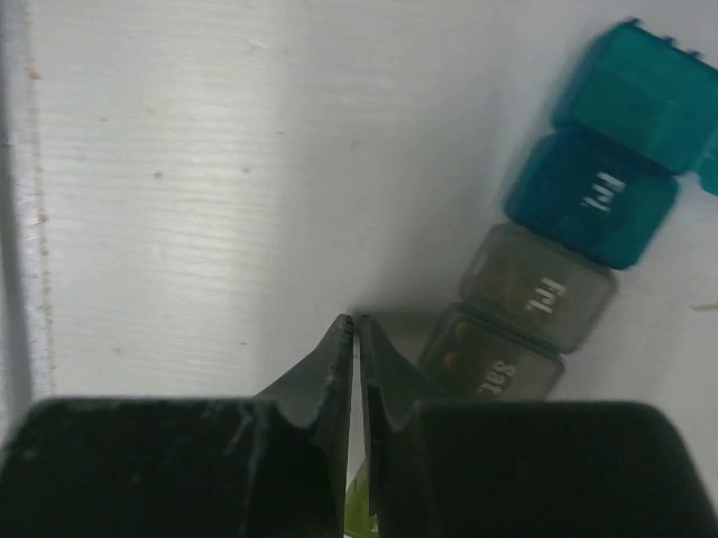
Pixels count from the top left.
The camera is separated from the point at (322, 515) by 3 inches.
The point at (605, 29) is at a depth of 5 inches.
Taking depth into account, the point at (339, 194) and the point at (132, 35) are 3 inches apart.
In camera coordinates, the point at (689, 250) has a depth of 6 inches.
